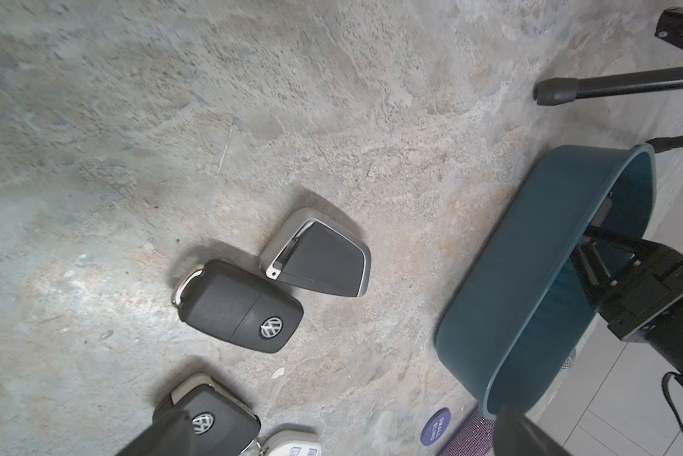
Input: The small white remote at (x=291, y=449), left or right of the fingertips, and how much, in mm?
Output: 38 mm to the left.
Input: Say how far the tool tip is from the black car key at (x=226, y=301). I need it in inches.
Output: Approx. 3.3 in.
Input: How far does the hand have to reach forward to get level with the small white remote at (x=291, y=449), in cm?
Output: Approx. 8.0 cm.
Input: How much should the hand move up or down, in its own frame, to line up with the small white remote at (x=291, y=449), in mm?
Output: 140 mm down.
